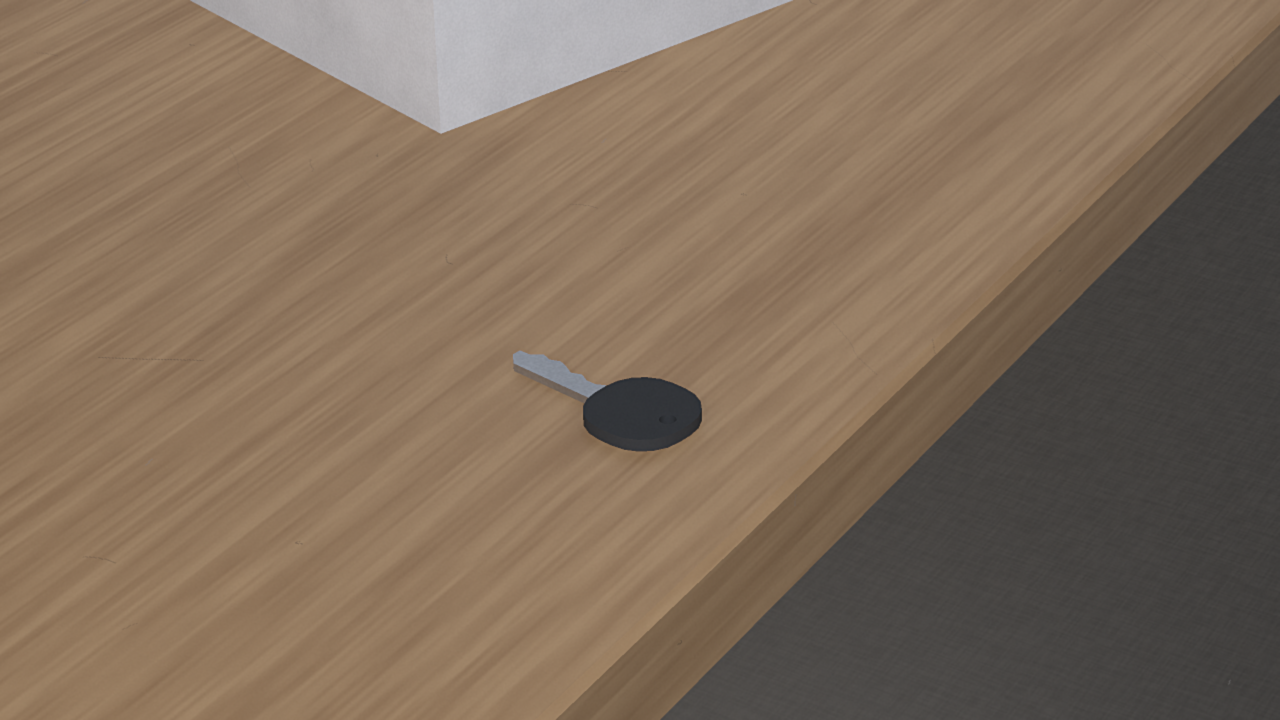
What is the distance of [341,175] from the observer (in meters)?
0.757

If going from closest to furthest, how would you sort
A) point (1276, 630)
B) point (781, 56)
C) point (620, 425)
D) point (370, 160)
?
point (620, 425), point (370, 160), point (781, 56), point (1276, 630)

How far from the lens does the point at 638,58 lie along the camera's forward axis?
2.685ft

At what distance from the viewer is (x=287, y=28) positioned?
0.822 m

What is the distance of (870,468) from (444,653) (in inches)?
5.24

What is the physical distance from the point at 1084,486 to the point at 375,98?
3.904 feet

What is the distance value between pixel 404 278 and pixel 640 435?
0.100 metres

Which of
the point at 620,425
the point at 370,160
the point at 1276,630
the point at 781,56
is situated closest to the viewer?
the point at 620,425

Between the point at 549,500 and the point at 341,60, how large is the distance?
0.229 meters

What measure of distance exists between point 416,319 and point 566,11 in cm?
14.0

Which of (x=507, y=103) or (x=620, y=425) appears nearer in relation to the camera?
(x=620, y=425)

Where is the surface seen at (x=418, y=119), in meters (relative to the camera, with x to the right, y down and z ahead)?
(-0.062, -0.067, 0.784)

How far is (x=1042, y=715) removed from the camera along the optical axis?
5.572ft

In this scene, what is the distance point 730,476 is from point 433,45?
0.194 m

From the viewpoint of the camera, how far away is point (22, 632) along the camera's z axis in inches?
22.81

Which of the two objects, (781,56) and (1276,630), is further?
(1276,630)

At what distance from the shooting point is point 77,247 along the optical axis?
724 millimetres

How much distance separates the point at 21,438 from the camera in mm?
644

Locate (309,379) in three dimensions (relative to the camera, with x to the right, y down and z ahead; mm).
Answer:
(-79, 5, 665)

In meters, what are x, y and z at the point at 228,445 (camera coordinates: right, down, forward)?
(-0.094, 0.020, 0.640)

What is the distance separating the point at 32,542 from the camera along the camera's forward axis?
0.608 metres

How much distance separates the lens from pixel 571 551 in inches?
23.69
